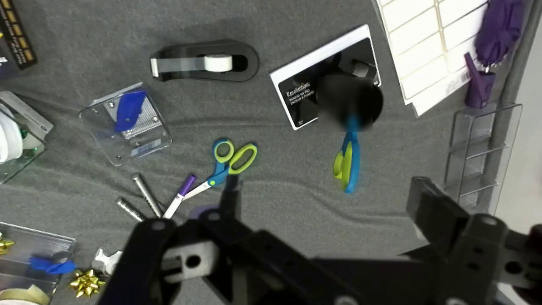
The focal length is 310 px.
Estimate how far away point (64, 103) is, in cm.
51.0
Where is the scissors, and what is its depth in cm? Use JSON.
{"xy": [347, 159], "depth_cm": 50.6}
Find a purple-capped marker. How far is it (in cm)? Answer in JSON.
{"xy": [191, 179], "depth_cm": 61.9}
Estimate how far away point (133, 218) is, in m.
0.637
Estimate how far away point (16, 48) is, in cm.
43.1
